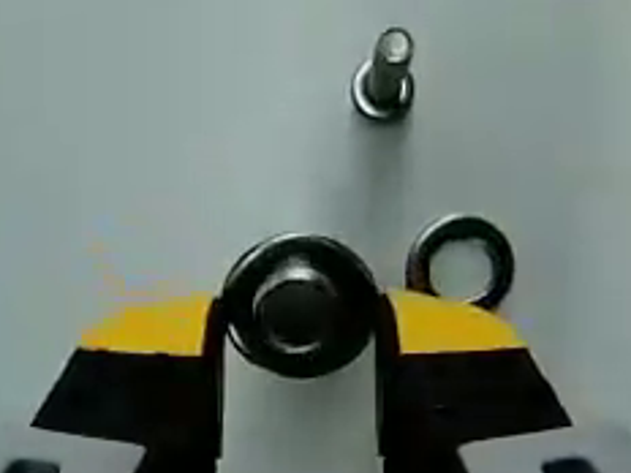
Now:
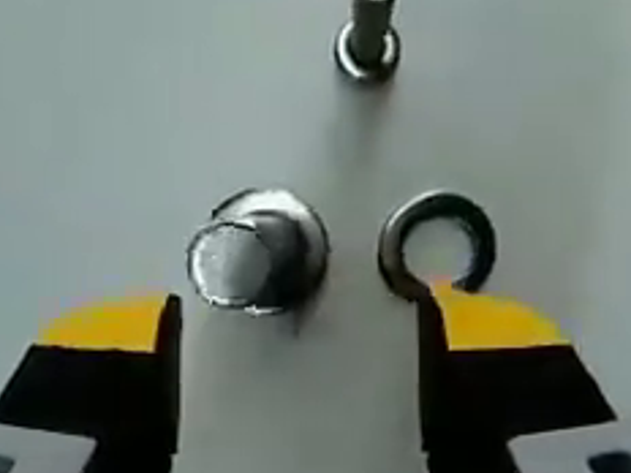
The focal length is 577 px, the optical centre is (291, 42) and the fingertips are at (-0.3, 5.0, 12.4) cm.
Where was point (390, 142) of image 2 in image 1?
[410, 172]
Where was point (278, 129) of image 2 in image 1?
[297, 162]
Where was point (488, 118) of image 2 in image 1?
[498, 143]
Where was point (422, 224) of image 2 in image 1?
[445, 246]
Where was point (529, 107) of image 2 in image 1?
[535, 130]
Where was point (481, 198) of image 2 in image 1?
[497, 221]
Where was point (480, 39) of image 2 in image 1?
[485, 69]
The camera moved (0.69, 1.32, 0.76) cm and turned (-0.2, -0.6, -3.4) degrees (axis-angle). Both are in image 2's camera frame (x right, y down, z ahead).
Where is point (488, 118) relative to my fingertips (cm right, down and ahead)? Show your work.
Match in image 1: (498, 143)
Lens distortion: too large to triangulate
Depth: about 17.7 cm
Right of the camera: about 6.3 cm
Down from the camera: about 2.4 cm
From the fingertips = (right, down, depth) - fingertips = (6.3, 2.4, 17.7) - (-0.3, 5.0, 12.4) = (6.6, -2.6, 5.3) cm
Between the fingers? no
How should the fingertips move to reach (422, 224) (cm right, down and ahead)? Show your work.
Match in image 1: (445, 246)
Lens distortion: too large to triangulate
Depth: about 16.8 cm
Right of the camera: about 4.0 cm
Down from the camera: about 5.6 cm
From the fingertips = (right, down, depth) - fingertips = (4.0, 5.6, 16.8) - (-0.3, 5.0, 12.4) = (4.3, 0.6, 4.4) cm
Between the fingers? no
